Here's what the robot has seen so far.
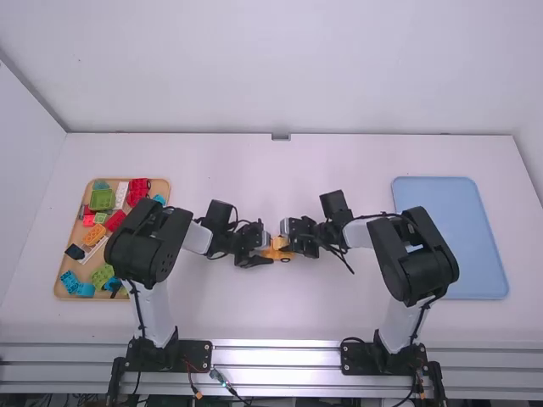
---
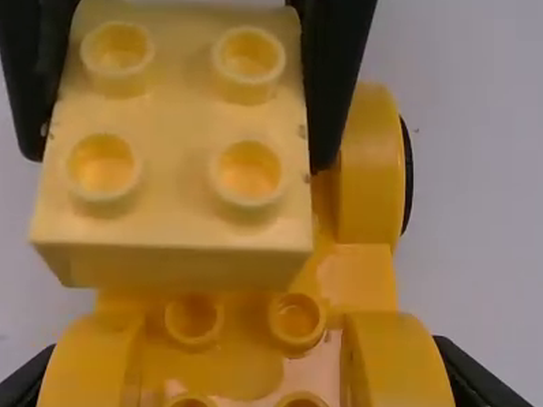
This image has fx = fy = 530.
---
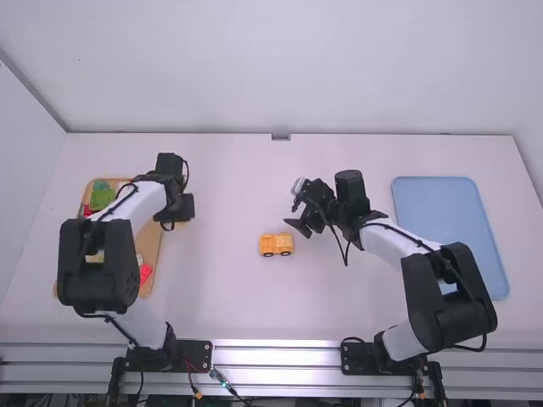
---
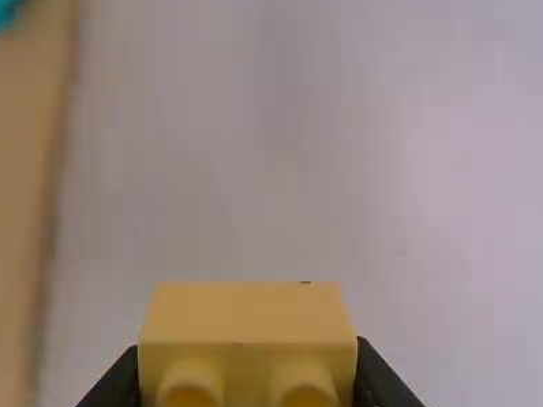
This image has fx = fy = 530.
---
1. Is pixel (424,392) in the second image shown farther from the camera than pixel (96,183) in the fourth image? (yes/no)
no
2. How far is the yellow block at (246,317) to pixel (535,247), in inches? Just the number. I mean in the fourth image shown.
3.9
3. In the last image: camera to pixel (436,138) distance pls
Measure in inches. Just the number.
5.6
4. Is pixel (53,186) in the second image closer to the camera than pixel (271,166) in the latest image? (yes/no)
yes
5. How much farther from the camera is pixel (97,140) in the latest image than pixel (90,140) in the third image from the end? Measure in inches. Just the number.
3.3
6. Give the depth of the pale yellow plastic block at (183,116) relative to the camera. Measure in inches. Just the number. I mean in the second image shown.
2.6
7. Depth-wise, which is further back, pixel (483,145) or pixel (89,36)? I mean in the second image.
pixel (483,145)
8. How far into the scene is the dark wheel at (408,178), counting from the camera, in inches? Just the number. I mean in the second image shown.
4.1
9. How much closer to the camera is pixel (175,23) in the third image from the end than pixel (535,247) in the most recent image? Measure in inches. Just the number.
3.0
